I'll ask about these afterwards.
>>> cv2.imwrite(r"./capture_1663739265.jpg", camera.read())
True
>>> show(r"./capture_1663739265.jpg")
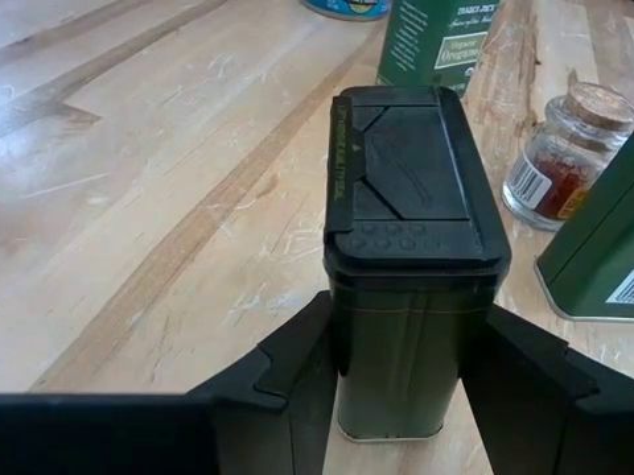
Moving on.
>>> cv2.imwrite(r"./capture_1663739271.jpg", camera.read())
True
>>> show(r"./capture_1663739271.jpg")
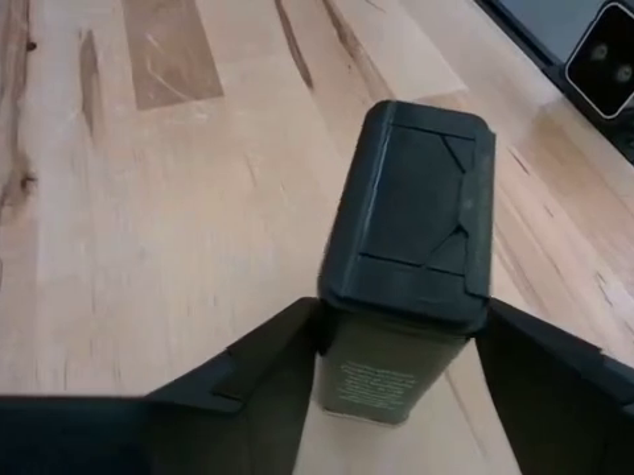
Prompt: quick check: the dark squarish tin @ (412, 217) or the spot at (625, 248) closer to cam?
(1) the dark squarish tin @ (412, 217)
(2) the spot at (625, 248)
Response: 1

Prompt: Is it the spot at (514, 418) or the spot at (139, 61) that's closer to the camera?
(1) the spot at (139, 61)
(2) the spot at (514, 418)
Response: 2

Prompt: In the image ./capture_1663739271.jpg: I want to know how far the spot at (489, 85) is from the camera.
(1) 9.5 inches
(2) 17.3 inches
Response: 1

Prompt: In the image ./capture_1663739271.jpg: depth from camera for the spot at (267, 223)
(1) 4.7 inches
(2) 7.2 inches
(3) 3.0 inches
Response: 2

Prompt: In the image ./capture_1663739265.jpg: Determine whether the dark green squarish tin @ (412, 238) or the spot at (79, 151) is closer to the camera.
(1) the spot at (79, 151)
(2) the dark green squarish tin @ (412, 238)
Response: 2

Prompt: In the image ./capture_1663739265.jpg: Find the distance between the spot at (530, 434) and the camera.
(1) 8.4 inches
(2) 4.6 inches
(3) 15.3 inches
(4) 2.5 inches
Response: 4

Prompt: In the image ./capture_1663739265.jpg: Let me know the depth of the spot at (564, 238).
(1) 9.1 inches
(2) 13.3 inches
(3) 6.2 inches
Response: 3

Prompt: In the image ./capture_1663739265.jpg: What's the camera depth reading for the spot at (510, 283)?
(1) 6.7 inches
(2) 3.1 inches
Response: 1

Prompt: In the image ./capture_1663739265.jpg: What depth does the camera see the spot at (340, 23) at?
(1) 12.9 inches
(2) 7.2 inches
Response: 1

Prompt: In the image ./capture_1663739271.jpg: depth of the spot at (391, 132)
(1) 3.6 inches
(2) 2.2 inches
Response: 1

